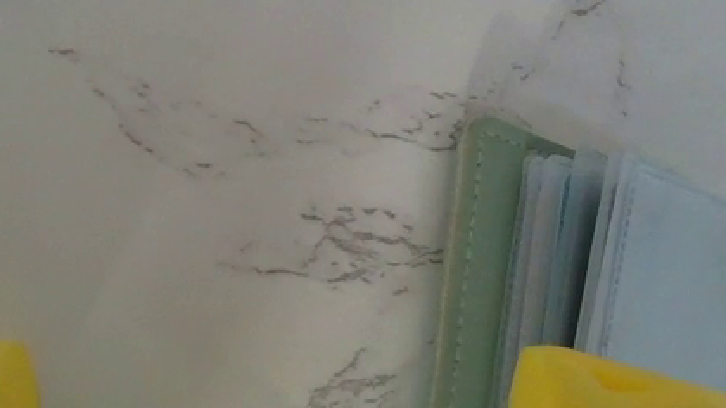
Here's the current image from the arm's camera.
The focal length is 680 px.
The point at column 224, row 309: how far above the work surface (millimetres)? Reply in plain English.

Relative to the work surface, the height of the point at column 224, row 309 is 0mm.

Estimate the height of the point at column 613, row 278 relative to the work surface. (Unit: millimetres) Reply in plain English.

Measured up from the work surface, the point at column 613, row 278 is at 15mm.

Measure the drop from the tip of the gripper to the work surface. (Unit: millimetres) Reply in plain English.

The tool tip's height over the work surface is 15mm.

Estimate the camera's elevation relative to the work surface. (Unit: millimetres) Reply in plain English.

The camera is 102mm above the work surface.

